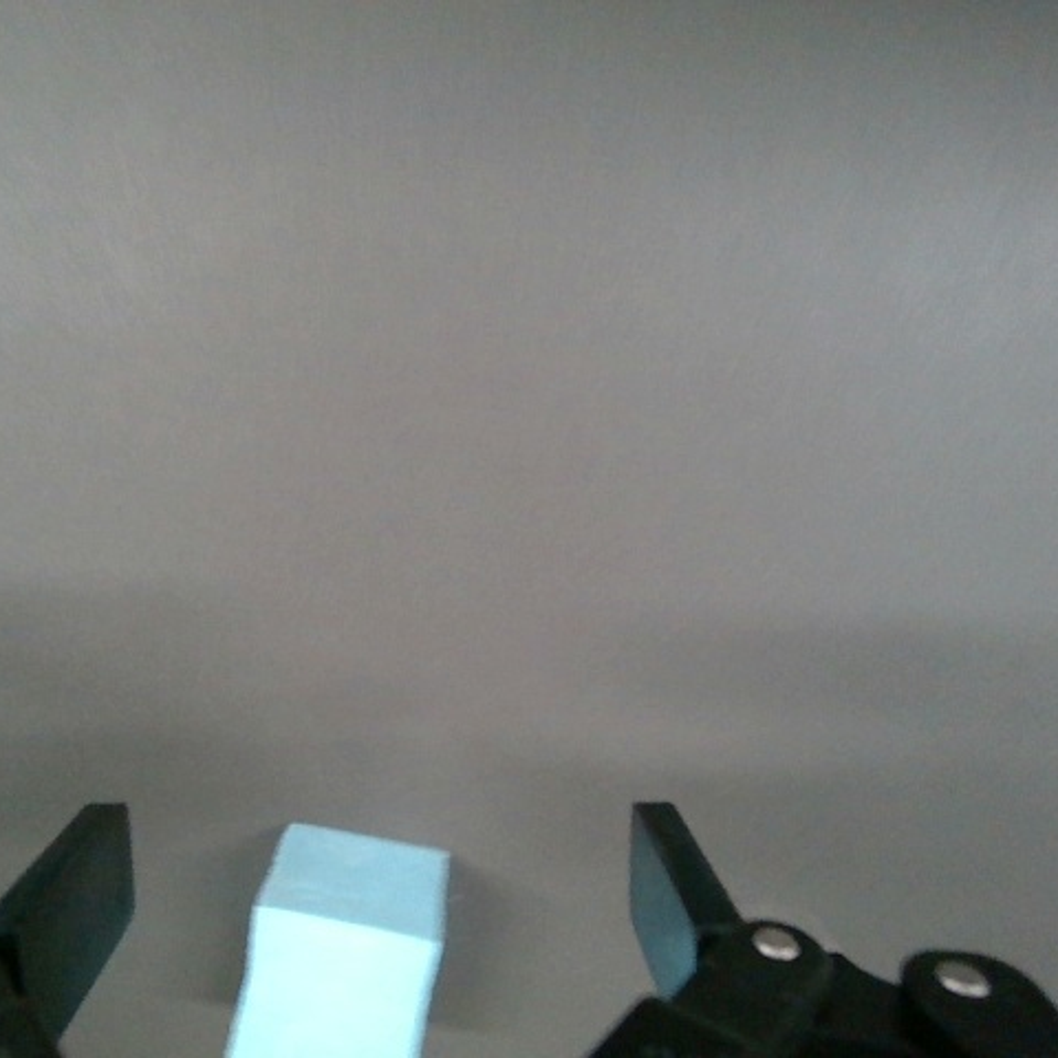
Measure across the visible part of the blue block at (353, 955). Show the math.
True size ≈ 6.1 cm
Edges: (248, 937), (437, 971)
Size in the image = √((437 - 248)² + (971 - 937)²) = 192 px
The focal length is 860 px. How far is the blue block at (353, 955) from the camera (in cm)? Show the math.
Depth = focal length × true size / size in the image = 860 × 6.1 / 192 = 27.3 cm
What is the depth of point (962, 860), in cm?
32.8
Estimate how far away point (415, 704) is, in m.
0.32
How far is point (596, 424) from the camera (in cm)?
31.0
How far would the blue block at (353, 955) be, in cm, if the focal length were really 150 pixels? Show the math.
Depth = focal length × true size / size in the image = 150 × 6.1 / 192 = 4.8 cm
